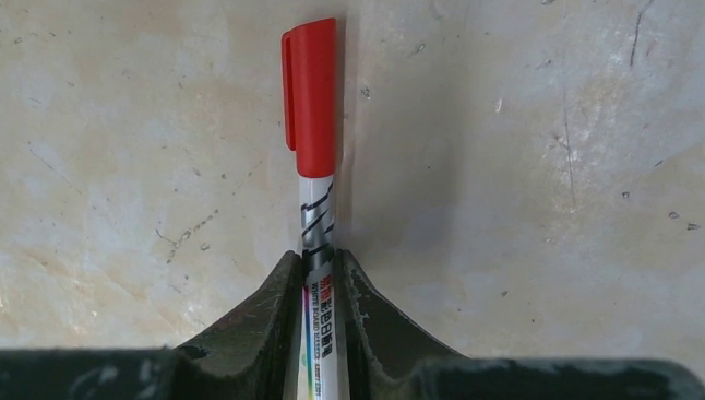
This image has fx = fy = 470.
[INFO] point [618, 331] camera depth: 14.0 cm
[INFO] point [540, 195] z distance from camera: 13.0 cm
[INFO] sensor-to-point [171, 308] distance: 17.6 cm
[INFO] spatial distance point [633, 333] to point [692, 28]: 8.3 cm
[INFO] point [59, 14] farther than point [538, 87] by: 2.3 cm
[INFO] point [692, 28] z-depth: 10.8 cm
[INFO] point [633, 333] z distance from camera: 13.9 cm
